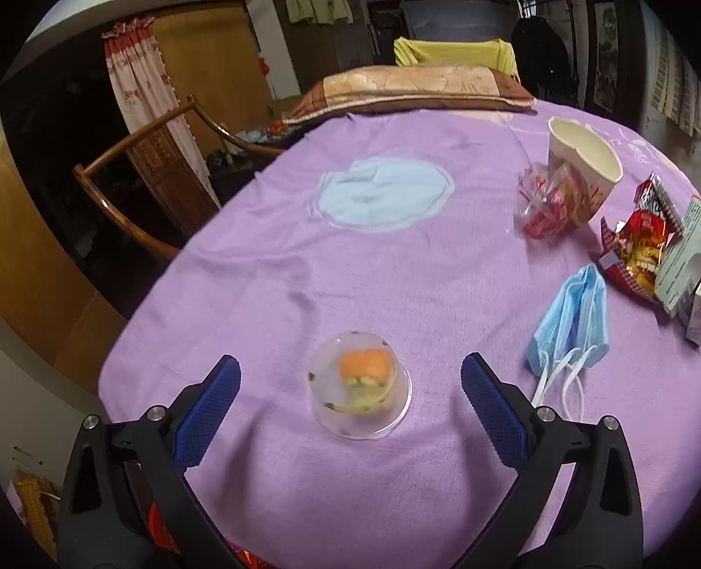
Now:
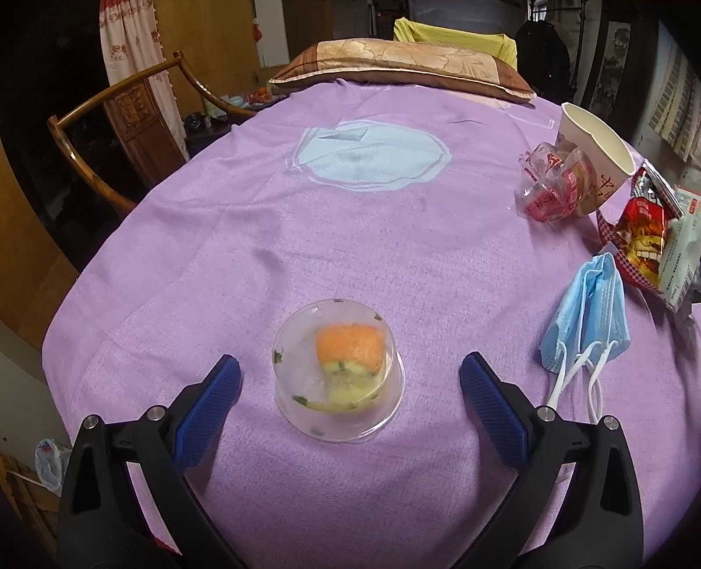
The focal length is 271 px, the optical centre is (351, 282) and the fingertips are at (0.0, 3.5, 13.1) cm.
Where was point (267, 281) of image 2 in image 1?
[301, 318]
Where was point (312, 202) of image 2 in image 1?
[333, 247]
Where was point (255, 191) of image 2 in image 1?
[284, 239]
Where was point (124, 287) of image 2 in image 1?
[178, 328]
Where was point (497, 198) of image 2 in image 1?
[495, 223]
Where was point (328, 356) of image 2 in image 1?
[349, 374]
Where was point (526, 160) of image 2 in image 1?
[519, 184]
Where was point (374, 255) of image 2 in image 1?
[387, 290]
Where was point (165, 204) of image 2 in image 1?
[205, 254]
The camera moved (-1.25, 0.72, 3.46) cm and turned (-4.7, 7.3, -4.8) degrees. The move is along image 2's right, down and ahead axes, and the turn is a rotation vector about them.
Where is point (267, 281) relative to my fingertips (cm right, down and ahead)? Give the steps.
Match in image 1: (301, 318)
Lens distortion: small
With the camera's turn undone = (301, 318) rotated by (4.7, -7.3, 4.8) degrees = (263, 290)
Disparity in y = 290 - 281 = 9 px, too small to triangulate
Depth: about 14.7 cm
Right of the camera: about -4.7 cm
Down from the camera: about 0.0 cm
Offset = (right, down, depth) - fingertips = (-4.7, 0.0, 14.7) - (0.0, 3.5, 13.1) = (-4.7, -3.5, 1.6) cm
Is that point where the fingertips would close? no
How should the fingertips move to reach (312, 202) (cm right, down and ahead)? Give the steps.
Match in image 1: (333, 247)
Lens distortion: too large to triangulate
Depth: about 19.0 cm
Right of the camera: about -2.9 cm
Down from the camera: about -5.8 cm
Offset = (right, down, depth) - fingertips = (-2.9, -5.8, 19.0) - (0.0, 3.5, 13.1) = (-2.9, -9.3, 5.9) cm
Is that point where the fingertips would close? no
